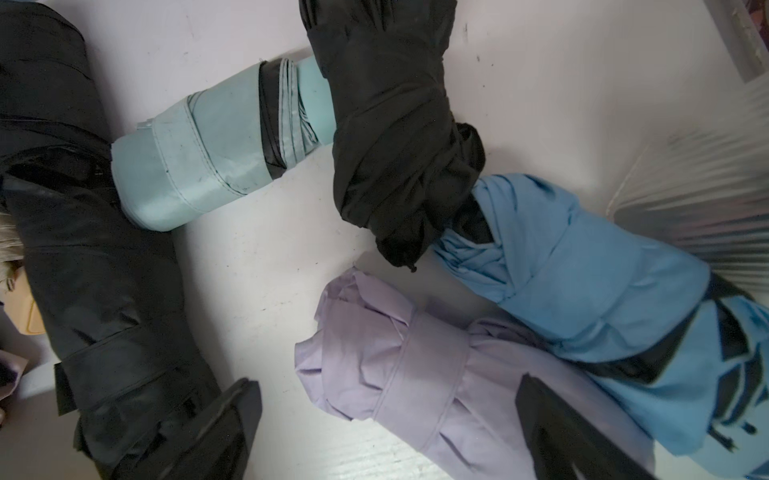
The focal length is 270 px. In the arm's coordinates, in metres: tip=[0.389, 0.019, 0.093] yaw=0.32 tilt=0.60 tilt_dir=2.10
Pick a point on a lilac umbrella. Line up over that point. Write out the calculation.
Lilac umbrella: at (387, 374)
Where the gripper would land: (396, 362)
Offset right in the image ≈ -0.004 m
Offset up in the image ≈ -0.005 m
Image right, in the arm's axes = (cos(yaw), sin(yaw)) = (cos(0.32), sin(0.32)) = (0.949, 0.315)
Image up, in the arm's axes = (-sin(yaw), cos(yaw)) = (-0.315, 0.949)
Move = offset right × image right + offset up × image up = -0.004 × (0.949, 0.315) + (-0.005) × (-0.315, 0.949) = (-0.002, -0.006) m
Target = tip + move = (0.389, 0.019) + (-0.002, -0.006) = (0.387, 0.013) m
Length of the move = √((-0.002)² + (-0.006)²) = 0.006 m
Already lined up (within 0.02 m)? 0.006 < 0.02, so yes
